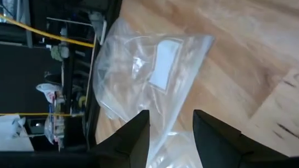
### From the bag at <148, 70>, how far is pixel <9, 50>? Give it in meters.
Roughly 3.203 meters in a straight line.

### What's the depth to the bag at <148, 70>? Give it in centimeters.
Depth: 23.8 centimeters.

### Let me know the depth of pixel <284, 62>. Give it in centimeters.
It's roughly 9.8 centimeters from the lens.

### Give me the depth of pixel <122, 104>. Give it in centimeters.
Around 31.7 centimeters.

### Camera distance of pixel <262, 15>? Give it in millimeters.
Somewhere near 109 millimeters.

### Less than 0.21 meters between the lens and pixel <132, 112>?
no

